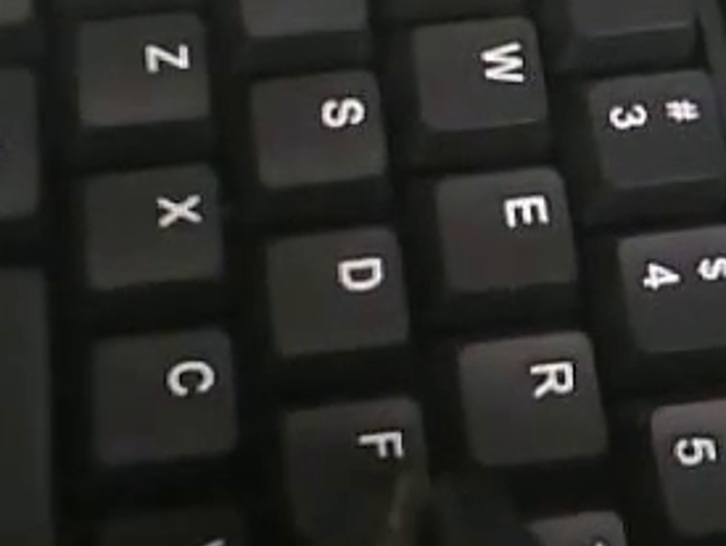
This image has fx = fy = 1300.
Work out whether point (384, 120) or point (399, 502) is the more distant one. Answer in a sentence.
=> Between point (399, 502) and point (384, 120), the one that lies farther from the camera is point (384, 120).
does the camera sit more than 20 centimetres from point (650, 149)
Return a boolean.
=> False
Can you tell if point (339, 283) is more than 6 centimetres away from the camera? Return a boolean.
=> True
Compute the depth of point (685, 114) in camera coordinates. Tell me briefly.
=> Point (685, 114) is at a depth of 14.8 centimetres.
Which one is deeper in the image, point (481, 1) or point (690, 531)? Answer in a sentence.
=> Of point (690, 531) and point (481, 1), the one sitting further away is point (481, 1).
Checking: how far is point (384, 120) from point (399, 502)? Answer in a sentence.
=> In the real scene, point (384, 120) and point (399, 502) are separated by 5.8 centimetres, point to point.
